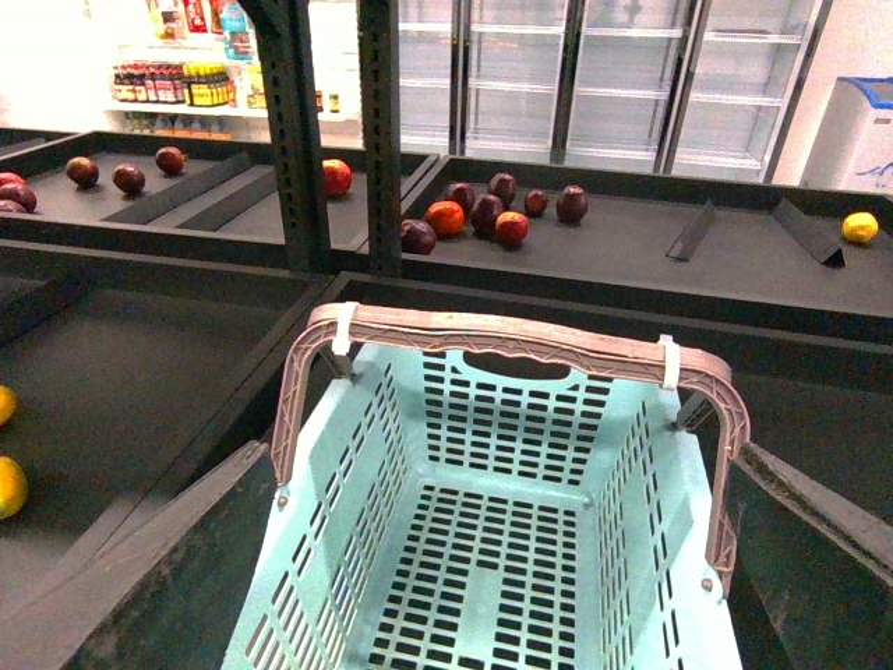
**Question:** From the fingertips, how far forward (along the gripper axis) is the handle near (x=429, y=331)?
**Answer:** Estimated 22.4 centimetres.

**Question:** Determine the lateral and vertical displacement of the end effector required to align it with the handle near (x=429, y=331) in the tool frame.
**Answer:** The gripper should go 1.9 centimetres left and 9.7 centimetres down.

